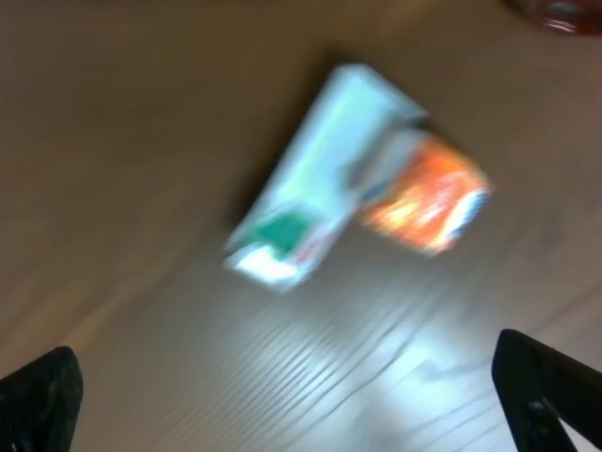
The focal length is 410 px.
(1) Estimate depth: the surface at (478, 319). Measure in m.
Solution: About 0.297 meters from the camera.
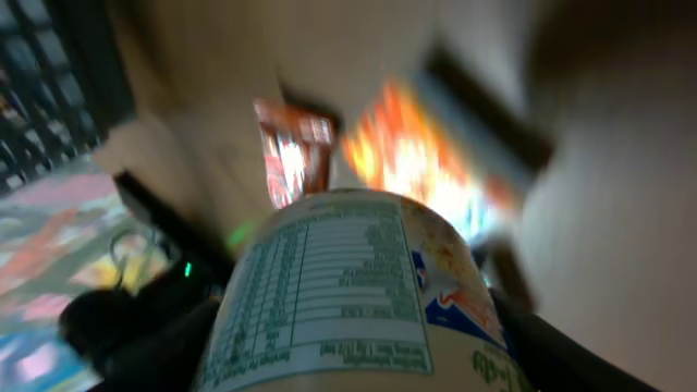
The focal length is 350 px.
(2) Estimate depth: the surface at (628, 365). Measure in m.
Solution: About 0.163 meters from the camera.
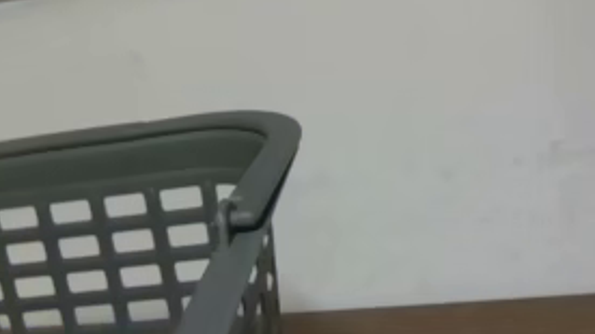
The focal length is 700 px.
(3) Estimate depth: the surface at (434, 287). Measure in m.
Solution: About 0.703 meters from the camera.
